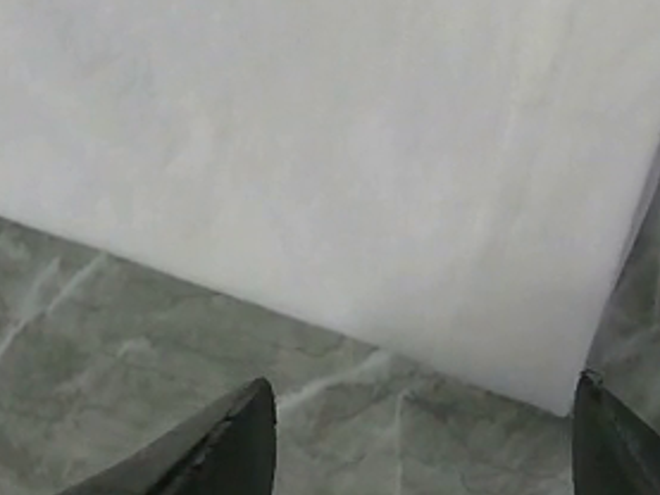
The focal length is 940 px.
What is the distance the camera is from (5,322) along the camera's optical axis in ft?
0.678

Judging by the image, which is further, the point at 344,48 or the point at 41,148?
the point at 41,148

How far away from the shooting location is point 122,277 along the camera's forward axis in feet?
0.640

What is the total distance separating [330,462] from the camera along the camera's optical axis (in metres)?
0.196

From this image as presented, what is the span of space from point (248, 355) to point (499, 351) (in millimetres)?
52

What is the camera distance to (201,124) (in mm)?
175

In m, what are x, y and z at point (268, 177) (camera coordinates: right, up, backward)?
(-0.011, 0.013, -0.174)

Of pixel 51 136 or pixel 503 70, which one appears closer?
pixel 503 70

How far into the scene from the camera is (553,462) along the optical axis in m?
0.181

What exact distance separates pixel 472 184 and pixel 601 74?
2.9 centimetres

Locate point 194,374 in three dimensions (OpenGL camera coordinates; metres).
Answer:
(-0.028, -0.027, -0.198)

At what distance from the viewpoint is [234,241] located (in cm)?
17.9

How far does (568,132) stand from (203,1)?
0.067m

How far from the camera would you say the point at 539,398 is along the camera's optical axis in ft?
0.571

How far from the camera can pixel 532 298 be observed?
6.57 inches

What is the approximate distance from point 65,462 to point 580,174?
13.2 centimetres

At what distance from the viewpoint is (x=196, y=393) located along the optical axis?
0.199 meters

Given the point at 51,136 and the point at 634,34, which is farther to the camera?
the point at 51,136

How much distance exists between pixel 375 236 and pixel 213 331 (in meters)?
0.043

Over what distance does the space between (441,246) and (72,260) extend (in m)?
0.077

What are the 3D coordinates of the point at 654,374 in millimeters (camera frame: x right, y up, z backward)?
(61, -24, -169)

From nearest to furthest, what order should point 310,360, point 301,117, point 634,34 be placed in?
point 634,34 < point 301,117 < point 310,360

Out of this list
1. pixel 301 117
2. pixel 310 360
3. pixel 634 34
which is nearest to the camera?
pixel 634 34
